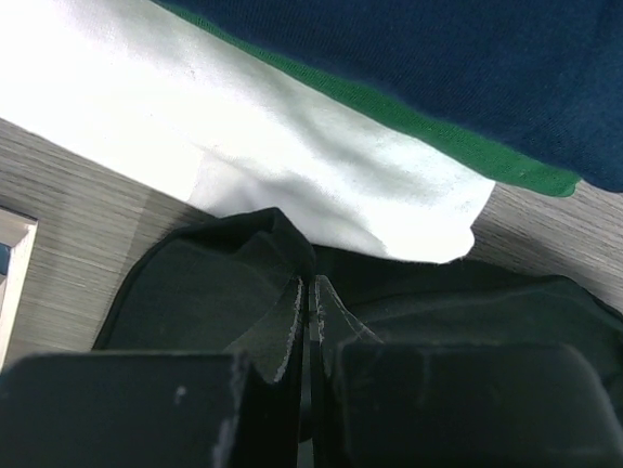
Between the spot @ (404,117) and the surface at (122,313), which is at greater depth? Answer in a sentence. Of the spot @ (404,117) and the surface at (122,313), the one sitting further away is the surface at (122,313).
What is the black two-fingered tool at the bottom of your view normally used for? gripping and picking things up
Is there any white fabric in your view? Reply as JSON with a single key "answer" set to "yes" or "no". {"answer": "yes"}
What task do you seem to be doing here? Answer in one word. Folding
